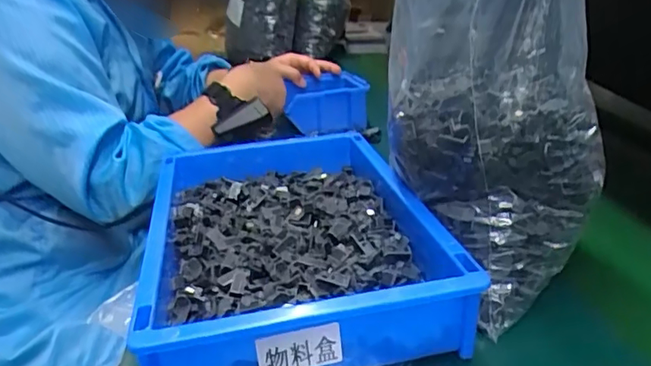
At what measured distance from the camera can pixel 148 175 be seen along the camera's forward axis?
60.9 centimetres

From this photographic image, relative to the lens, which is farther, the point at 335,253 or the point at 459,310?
the point at 335,253

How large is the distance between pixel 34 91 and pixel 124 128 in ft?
0.33

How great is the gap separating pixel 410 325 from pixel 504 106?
15.9cm

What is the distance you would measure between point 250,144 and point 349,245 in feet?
0.72

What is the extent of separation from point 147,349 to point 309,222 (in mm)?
190

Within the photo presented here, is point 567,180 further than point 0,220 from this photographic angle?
No

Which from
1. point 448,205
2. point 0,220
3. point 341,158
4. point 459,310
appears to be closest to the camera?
point 459,310

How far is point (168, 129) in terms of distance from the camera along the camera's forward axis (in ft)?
2.10

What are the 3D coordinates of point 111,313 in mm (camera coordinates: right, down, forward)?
(-166, 102, 412)

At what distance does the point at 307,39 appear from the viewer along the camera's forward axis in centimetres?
132.4

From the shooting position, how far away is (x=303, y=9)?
1.44 meters

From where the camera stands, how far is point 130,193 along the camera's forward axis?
611mm

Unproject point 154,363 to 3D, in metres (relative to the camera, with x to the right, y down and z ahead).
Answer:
(-0.093, 0.098, 0.289)

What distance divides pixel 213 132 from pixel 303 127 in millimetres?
228

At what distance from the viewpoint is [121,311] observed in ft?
1.36

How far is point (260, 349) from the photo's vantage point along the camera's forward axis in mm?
309

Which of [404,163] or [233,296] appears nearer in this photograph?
[233,296]

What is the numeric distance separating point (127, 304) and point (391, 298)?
226 mm

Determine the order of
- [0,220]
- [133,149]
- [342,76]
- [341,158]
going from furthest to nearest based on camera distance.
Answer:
[342,76], [0,220], [133,149], [341,158]

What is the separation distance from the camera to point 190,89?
0.98m

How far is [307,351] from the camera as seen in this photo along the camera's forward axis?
0.32m

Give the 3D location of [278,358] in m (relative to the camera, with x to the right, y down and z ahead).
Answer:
(-0.028, 0.104, 0.315)
